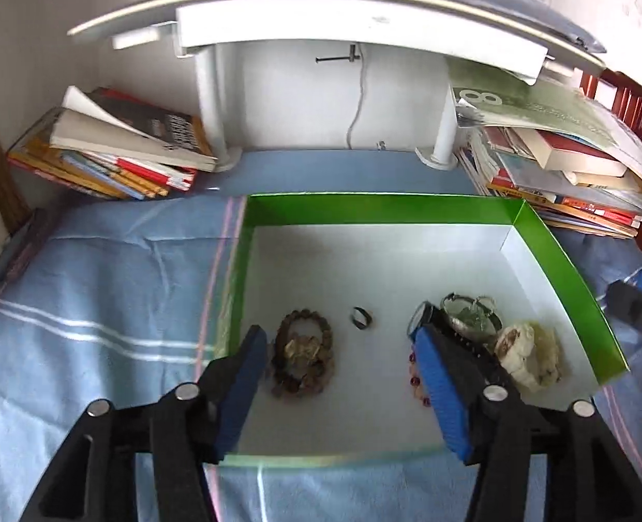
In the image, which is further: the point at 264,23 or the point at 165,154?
the point at 165,154

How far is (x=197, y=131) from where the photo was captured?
40.8cm

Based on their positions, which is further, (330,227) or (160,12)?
(330,227)

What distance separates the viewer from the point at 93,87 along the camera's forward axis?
361 millimetres

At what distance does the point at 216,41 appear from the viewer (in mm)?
146

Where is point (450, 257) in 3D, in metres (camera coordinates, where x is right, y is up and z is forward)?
(0.130, 0.003, 0.303)

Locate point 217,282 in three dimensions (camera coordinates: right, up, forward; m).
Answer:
(-0.096, -0.020, 0.283)

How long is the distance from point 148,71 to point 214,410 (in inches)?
19.67

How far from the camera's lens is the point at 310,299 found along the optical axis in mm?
273

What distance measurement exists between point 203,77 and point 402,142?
341 mm

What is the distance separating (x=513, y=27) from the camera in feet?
0.461

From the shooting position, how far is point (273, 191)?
1.302 ft

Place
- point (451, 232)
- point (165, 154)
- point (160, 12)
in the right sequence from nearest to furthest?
point (160, 12), point (451, 232), point (165, 154)

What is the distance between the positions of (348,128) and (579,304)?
0.418 metres

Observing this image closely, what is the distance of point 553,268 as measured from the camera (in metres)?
0.235

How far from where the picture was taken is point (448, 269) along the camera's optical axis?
30.1 centimetres

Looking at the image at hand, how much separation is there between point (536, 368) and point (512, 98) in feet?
0.820
